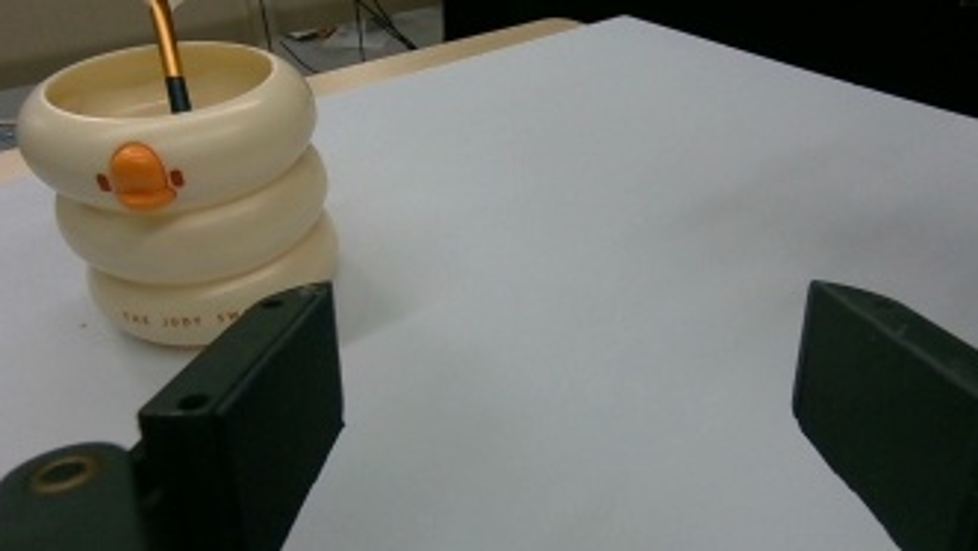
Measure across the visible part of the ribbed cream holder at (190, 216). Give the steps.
Actual size ≈ 10.1 cm
Edges: (67, 239), (315, 117)
Size in the image = √((315 − 67)² + (239 − 117)²) = 276 px
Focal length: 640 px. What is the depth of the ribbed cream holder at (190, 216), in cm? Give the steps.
Distance from the camera = focal length × actual size / size in the image = 640 × 10.1 / 276 = 23.4 cm
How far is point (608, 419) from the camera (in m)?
0.24
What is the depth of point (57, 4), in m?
1.31
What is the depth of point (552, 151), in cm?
42.3
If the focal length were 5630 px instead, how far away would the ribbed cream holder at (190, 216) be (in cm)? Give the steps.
Distance from the camera = focal length × actual size / size in the image = 5630 × 10.1 / 276 = 206.0 cm
